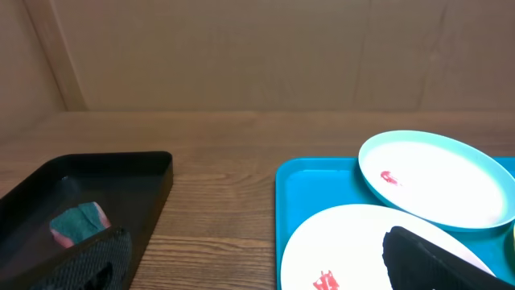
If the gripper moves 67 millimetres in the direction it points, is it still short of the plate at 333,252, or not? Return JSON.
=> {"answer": true}
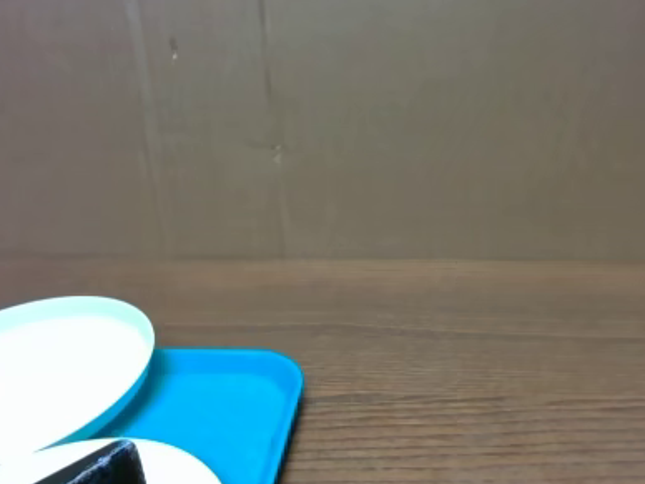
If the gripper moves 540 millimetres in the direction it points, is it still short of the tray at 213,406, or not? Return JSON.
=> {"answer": false}
